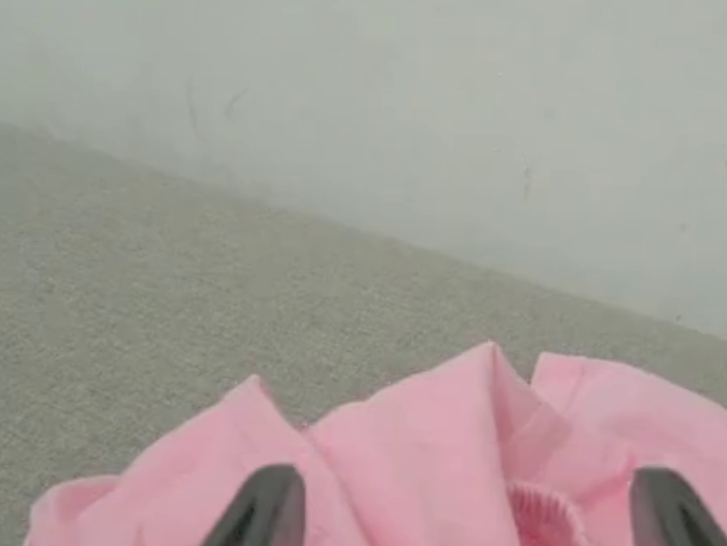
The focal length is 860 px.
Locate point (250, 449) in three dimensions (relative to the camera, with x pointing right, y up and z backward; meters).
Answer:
(-0.029, -0.044, -0.218)

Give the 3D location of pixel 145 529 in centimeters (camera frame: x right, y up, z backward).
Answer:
(-5.1, -6.0, -20.1)

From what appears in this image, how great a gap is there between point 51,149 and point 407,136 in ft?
0.73

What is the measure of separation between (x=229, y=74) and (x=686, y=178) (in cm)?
33.2

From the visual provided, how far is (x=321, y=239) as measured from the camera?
1.528 ft

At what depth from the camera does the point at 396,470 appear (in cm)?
20.0

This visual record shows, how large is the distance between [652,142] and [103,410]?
14.43 inches

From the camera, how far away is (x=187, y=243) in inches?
17.29

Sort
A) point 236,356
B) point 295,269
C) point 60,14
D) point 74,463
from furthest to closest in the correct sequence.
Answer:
point 60,14, point 295,269, point 236,356, point 74,463

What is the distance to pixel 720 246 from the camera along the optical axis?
52.8 cm

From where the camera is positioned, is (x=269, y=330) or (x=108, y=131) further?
(x=108, y=131)

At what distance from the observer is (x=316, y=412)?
0.31 metres

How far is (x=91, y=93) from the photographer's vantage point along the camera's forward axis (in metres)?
0.74

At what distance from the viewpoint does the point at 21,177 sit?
505 millimetres

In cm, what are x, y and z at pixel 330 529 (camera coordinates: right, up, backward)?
(-0.8, -5.6, -18.5)

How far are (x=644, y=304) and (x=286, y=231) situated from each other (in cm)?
24.8

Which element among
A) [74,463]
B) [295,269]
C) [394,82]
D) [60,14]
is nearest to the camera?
[74,463]

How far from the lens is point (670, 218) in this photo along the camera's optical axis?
53.9 centimetres

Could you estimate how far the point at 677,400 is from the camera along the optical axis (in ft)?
0.92

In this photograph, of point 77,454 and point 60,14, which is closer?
point 77,454

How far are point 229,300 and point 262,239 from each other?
0.07m

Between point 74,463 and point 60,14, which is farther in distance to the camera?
point 60,14
